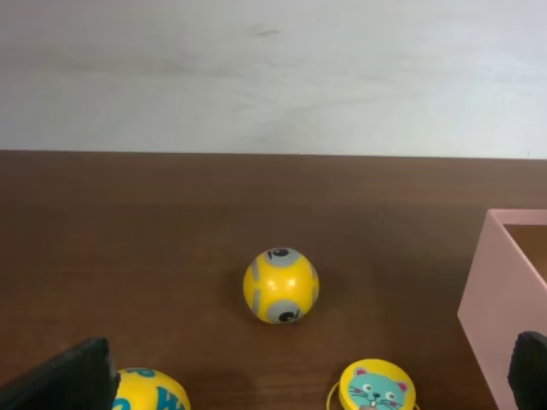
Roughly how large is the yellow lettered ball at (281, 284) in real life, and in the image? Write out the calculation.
Real size: about 5.7 cm
Edge pixels: (253, 313), (307, 259)
Size in the image = sqrt((307 - 253)^2 + (313 - 259)^2) = 76 px
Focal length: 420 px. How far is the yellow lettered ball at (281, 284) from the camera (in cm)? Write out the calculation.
Distance from the camera = focal length * real size / size in the image = 420 * 5.7 / 76 = 31.5 cm
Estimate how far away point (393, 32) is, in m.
0.546
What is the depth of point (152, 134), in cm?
59.8
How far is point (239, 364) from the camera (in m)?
0.297
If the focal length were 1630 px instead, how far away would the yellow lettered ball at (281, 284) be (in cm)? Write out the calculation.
Distance from the camera = focal length * real size / size in the image = 1630 * 5.7 / 76 = 122.2 cm
